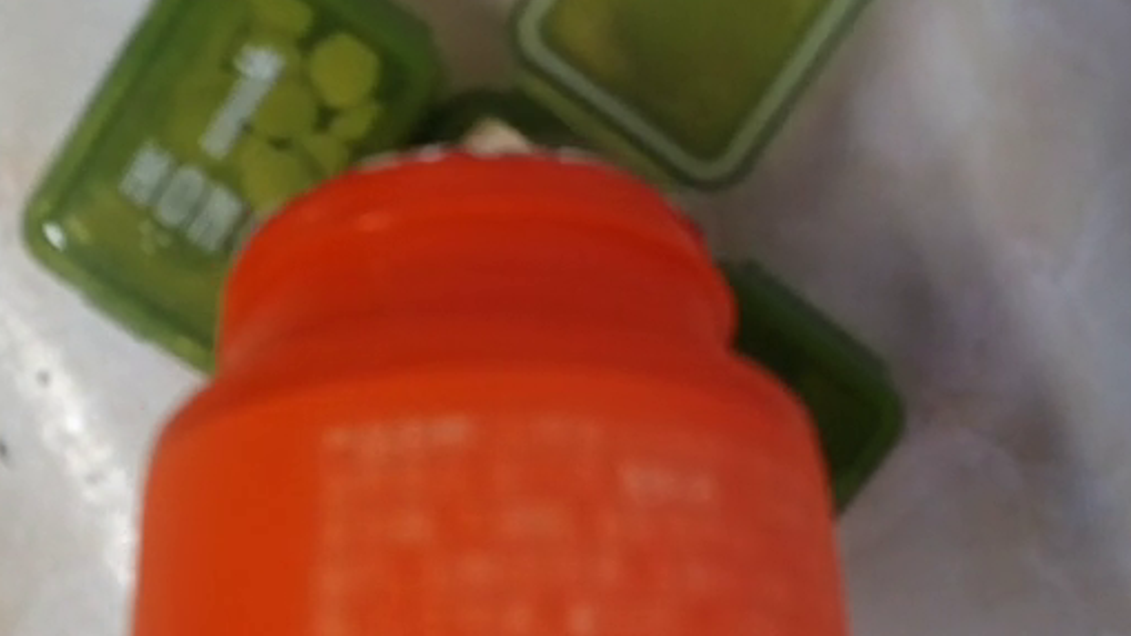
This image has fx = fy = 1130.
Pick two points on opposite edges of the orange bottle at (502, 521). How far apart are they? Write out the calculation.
True size ≈ 4.5 cm
Edge pixels: (145, 521), (830, 521)
Size in pixels = 830 - 145 = 685 px
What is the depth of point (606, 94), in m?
0.111
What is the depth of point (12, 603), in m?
0.143
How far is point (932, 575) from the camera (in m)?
0.143
